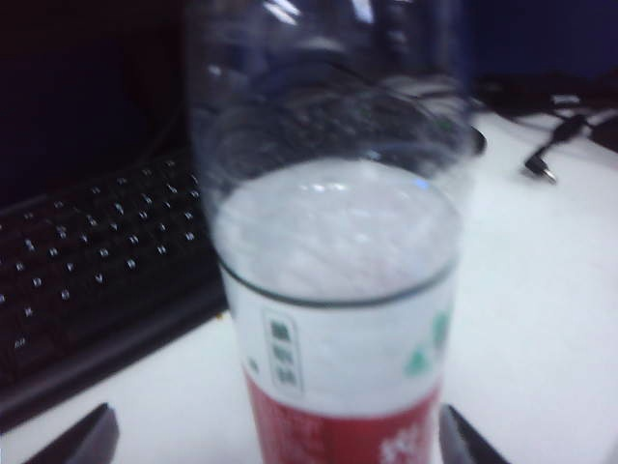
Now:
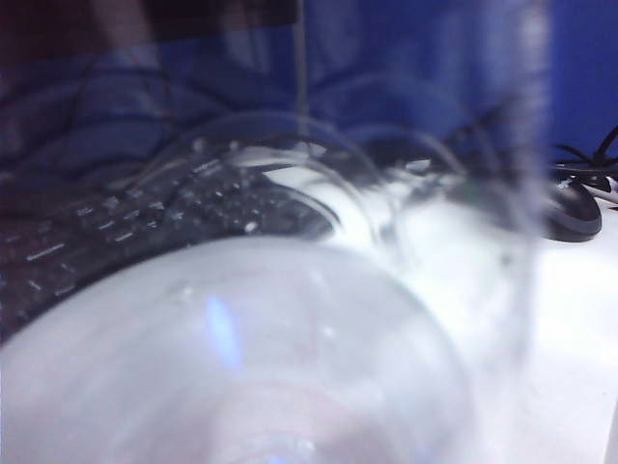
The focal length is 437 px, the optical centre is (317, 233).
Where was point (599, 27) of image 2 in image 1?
out of view
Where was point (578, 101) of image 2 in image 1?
out of view
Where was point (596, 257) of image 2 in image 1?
out of view
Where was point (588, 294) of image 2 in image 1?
out of view
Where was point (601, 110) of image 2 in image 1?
out of view
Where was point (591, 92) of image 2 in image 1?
out of view
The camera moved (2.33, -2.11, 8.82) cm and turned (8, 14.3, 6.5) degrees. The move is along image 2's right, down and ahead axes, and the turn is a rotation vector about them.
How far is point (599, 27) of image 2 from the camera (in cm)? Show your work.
In image 1: out of view, so can't triangulate
Depth: about 41.3 cm
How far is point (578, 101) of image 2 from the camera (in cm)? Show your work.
In image 1: out of view, so can't triangulate
Depth: about 44.4 cm
